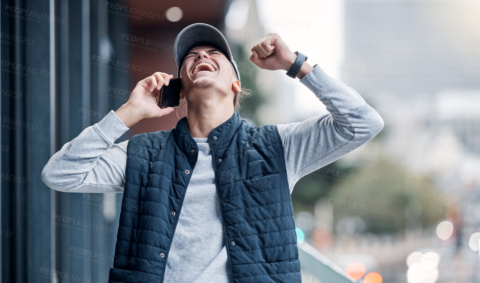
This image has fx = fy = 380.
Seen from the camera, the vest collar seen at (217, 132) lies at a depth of 1.094 metres.
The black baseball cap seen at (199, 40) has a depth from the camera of 1.264 metres.
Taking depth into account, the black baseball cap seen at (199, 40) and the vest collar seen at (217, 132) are 0.364 metres apart.
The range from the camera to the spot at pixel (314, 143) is 1.020 metres.
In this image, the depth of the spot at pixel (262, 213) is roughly 0.977 metres.
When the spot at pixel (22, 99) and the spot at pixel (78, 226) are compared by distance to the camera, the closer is the spot at pixel (22, 99).
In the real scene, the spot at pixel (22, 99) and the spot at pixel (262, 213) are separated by 0.896 metres, point to point.
